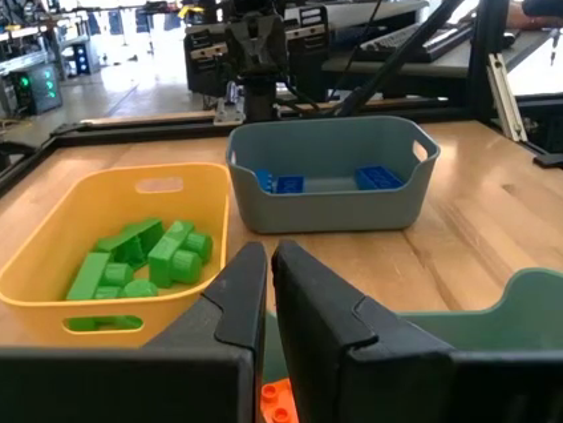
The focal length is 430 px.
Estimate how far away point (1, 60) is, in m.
4.672
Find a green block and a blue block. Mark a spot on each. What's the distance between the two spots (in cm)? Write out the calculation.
Green block: pixel (82, 289), depth ≈ 33.3 cm
Blue block: pixel (375, 178), depth ≈ 49.3 cm
Gap across the image ≈ 29.5 cm
Depth gap = 49.3 − 33.3 = 16.0 cm
Distance = √(gap across the image² + depth gap²) = √(29.5² + 16.0²) = 33.6 cm
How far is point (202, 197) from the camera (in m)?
0.417
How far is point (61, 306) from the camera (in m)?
0.245
